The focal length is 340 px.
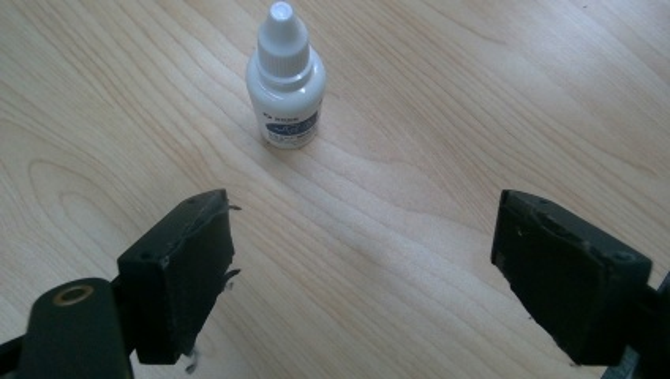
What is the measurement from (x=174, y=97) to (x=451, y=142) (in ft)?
0.48

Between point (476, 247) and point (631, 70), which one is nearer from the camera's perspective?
point (476, 247)

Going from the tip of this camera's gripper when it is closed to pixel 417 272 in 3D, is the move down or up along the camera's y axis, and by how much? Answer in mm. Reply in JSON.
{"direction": "down", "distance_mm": 33}

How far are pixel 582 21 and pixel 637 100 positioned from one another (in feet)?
0.19

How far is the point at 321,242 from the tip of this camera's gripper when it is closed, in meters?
0.06

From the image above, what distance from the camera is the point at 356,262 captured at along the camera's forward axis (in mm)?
168

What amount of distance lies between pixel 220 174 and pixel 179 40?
0.08m

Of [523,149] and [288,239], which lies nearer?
[288,239]

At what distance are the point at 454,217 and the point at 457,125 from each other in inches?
2.00

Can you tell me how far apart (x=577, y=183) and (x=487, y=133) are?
0.06 meters

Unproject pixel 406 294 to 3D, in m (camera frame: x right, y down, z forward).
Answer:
(0.036, 0.051, 0.168)

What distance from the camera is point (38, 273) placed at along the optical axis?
0.15 m

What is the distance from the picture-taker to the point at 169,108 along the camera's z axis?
174 mm

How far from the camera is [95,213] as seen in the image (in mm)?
160

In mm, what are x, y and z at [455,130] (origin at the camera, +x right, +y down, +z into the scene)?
(67, -33, 188)

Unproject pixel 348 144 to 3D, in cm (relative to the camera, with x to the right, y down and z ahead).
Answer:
(0.8, -2.4, 18.0)

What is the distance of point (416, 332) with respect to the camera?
16.5 centimetres

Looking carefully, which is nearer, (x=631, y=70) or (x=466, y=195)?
(x=466, y=195)

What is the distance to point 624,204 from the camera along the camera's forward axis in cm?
19.0

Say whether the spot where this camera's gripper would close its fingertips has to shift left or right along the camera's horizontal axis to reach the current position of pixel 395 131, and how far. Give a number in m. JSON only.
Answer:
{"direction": "right", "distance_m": 0.024}

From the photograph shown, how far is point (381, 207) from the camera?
175mm

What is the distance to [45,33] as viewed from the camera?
175 millimetres

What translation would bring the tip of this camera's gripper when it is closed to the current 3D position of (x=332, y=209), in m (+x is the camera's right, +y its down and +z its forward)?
(-0.009, 0.001, 0.060)

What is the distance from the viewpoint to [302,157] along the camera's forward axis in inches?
6.93

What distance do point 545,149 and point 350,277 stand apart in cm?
13.1
